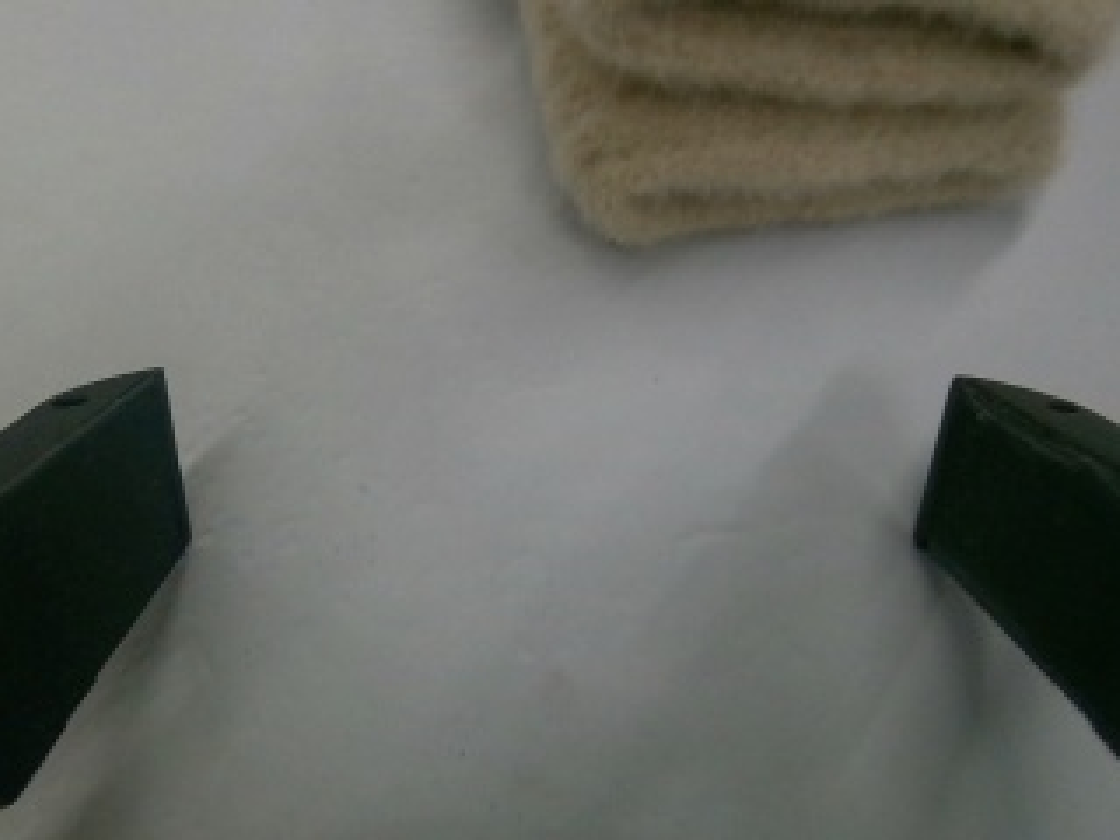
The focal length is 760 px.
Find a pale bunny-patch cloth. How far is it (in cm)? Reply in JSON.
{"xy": [747, 113], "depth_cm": 10.3}
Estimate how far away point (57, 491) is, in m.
0.065
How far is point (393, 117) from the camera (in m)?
0.123
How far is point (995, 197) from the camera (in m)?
0.116
